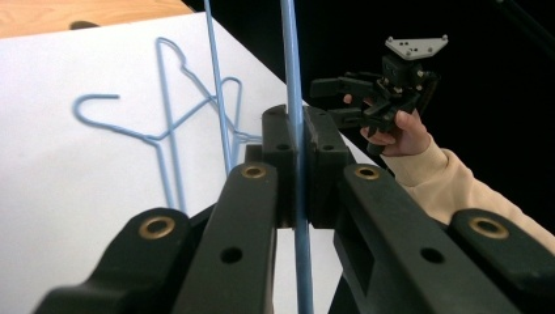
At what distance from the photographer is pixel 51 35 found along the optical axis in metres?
0.364

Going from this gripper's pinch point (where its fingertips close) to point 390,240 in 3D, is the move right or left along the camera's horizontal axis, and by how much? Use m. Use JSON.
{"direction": "right", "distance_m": 0.018}

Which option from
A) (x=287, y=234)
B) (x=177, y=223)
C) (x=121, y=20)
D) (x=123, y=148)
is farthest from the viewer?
(x=121, y=20)

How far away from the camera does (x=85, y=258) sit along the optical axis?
0.246 meters

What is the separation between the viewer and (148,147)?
343 millimetres

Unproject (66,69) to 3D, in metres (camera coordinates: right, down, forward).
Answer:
(-0.260, -0.107, 0.346)

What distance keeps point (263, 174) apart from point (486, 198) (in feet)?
1.456

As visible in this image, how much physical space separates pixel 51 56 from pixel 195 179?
0.764ft

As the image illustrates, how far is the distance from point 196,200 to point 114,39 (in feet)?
0.923

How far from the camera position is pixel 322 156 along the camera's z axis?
0.085 metres

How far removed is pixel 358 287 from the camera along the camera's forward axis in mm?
75

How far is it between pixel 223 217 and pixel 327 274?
1.135ft

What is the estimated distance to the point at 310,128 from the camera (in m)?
0.099

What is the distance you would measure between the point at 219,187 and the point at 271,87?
0.900ft

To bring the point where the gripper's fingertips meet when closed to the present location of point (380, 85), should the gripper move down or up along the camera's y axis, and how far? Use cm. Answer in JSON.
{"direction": "up", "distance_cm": 9.1}

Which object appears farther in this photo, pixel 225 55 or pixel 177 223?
pixel 225 55

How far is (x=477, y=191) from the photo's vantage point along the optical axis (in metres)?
0.401

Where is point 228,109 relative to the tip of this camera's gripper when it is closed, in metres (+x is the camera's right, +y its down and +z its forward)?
(-0.084, -0.073, 0.352)

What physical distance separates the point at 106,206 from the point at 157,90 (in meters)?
0.189

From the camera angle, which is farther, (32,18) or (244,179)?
(32,18)

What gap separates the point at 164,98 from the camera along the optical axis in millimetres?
401

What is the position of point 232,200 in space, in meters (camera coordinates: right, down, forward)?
(-0.011, 0.010, 0.068)

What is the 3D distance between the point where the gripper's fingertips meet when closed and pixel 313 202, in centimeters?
2.6

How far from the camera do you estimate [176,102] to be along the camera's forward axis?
1.339 ft

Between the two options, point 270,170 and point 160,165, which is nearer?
point 270,170

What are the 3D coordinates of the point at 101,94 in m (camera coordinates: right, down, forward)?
(-0.218, -0.077, 0.349)

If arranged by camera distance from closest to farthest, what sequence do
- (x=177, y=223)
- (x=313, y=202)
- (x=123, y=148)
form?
(x=177, y=223) < (x=313, y=202) < (x=123, y=148)
